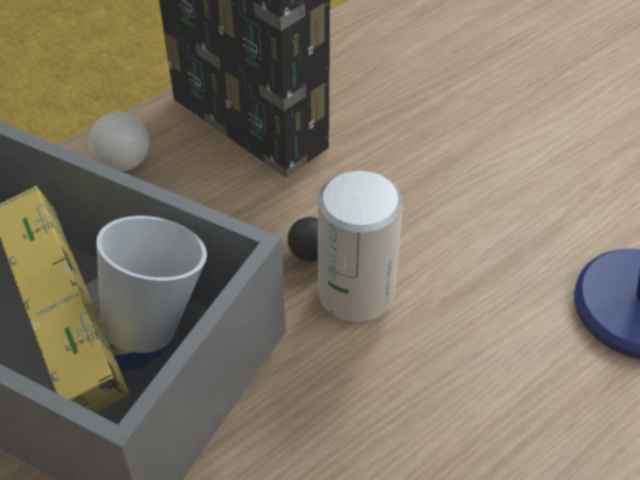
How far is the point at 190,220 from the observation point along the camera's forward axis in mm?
743

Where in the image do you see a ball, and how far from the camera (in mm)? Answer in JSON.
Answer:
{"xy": [304, 238], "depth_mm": 833}

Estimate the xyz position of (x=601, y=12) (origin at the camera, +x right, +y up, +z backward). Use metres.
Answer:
(0.325, 0.263, -1.109)

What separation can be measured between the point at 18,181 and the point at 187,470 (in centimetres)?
30.0

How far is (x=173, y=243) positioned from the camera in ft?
2.454

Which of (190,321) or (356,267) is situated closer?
(356,267)

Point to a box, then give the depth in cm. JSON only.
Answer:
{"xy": [59, 303], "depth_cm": 71.4}

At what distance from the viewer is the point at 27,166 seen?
81.1cm

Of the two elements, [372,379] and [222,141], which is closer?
[372,379]

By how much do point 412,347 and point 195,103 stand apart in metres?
0.354

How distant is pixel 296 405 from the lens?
0.762 m

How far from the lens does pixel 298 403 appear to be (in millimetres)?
764

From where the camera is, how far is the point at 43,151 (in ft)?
2.566

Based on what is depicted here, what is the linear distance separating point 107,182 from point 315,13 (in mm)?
229

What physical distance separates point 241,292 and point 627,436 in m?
0.321

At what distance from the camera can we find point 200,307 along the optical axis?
823 mm

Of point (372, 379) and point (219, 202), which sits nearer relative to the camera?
point (372, 379)

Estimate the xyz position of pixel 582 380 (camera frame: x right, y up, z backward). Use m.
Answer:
(0.213, -0.114, -0.777)

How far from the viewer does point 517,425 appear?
750 millimetres
